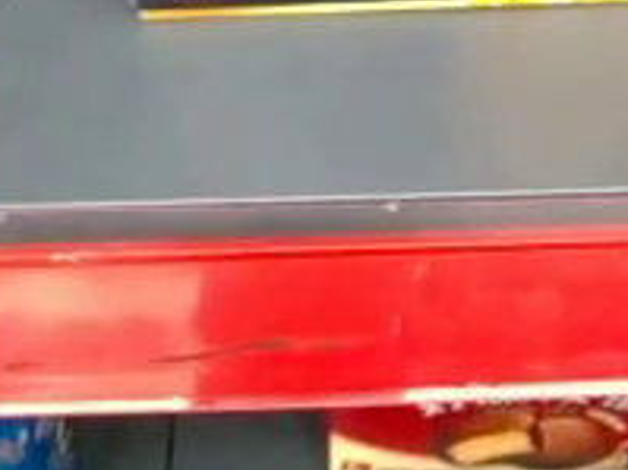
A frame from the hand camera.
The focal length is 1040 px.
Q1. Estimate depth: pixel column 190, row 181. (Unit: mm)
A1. ~241mm

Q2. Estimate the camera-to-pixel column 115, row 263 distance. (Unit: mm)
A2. ~234mm

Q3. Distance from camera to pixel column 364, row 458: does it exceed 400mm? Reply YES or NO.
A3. YES

